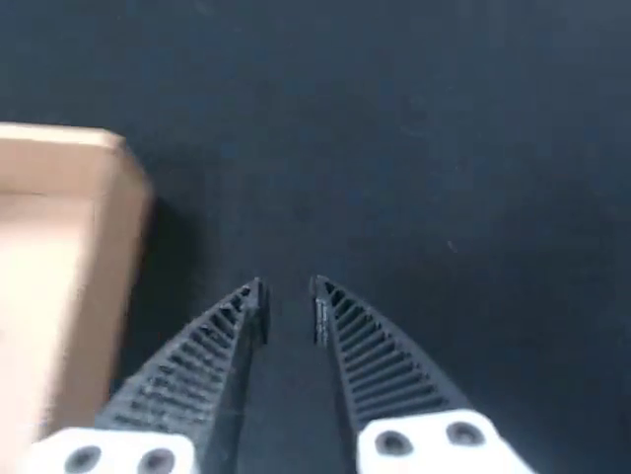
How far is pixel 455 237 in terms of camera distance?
8.15 inches

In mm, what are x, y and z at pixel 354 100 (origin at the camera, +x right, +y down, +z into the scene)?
(24, -68, 233)

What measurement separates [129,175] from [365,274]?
0.366 ft

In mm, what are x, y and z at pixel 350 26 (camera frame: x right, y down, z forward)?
(23, -114, 250)

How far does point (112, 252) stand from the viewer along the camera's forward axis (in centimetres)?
17.8

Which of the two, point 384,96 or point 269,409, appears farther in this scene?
point 384,96

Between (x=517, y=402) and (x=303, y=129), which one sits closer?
(x=517, y=402)

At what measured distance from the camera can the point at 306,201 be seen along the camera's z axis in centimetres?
21.2

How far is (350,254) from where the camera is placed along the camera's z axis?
0.203m

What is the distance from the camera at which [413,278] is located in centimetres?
20.0

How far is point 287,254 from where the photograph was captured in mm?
202

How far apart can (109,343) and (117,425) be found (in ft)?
0.362

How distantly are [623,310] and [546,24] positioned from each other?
0.162 meters

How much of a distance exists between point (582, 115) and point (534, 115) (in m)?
0.025

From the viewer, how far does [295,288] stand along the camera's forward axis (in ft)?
0.646

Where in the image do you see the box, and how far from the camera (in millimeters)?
(60,247), 202 millimeters

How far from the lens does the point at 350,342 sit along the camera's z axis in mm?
104
